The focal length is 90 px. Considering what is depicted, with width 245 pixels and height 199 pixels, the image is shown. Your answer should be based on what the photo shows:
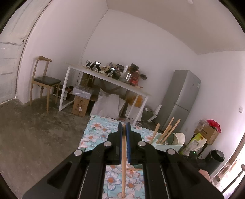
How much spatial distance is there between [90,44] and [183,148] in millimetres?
3423

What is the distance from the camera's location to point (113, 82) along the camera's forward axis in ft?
3.668

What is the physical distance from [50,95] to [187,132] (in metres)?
3.285

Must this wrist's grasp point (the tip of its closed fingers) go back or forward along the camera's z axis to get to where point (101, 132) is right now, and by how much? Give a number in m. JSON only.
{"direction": "forward", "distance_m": 0.294}

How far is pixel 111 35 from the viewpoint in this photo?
2.029m

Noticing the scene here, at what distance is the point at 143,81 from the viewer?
234.0cm

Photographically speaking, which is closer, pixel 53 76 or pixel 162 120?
pixel 53 76

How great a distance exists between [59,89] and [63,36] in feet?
3.380

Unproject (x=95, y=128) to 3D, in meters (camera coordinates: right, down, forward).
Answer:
(-0.139, 0.129, 0.448)

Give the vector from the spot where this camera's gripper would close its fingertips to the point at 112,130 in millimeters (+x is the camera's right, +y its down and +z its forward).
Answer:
(-55, 107, 347)

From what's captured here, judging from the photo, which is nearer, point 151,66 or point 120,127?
point 120,127

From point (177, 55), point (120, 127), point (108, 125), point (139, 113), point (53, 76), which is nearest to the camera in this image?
point (120, 127)

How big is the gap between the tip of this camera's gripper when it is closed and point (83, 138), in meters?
0.305

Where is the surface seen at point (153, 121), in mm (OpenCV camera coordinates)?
(850, 524, 2516)

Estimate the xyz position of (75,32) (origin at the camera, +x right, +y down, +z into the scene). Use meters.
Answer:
(-0.980, -1.443, 1.353)

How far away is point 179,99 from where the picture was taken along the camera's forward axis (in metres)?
1.894

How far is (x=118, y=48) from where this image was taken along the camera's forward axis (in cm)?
212.3

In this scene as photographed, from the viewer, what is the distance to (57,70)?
4.792 ft

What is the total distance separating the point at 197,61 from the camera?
7.343ft

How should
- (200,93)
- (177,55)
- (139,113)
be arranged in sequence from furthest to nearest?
(177,55) → (200,93) → (139,113)

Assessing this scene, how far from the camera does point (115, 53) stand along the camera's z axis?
2.150m

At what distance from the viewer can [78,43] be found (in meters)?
1.691

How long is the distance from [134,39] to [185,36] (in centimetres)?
159.6

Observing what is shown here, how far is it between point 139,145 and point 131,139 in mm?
14

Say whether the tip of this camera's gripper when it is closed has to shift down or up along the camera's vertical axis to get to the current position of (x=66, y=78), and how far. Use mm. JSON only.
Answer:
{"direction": "up", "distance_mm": 363}

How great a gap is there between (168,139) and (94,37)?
273.1 cm

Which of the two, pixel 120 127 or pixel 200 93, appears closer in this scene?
pixel 120 127
